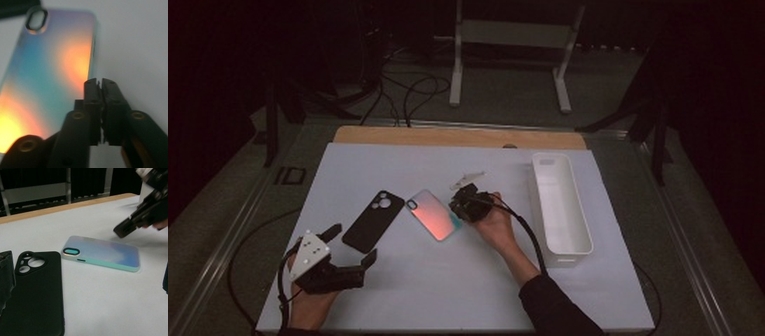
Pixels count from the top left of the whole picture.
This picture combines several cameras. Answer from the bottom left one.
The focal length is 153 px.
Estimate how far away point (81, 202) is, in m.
0.610
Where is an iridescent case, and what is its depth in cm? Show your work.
Pixel: (101, 252)
Edges: (64, 245), (138, 260)
Size in the image = sqrt((138 - 64)**2 + (260 - 245)**2) = 76 px
True size ~ 14.4 cm
Depth = focal length * true size / size in the image = 153 * 14.4 / 76 = 29.0 cm
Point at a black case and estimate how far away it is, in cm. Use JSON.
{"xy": [35, 290], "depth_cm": 21.5}
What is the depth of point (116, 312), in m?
0.200
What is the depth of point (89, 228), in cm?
39.3
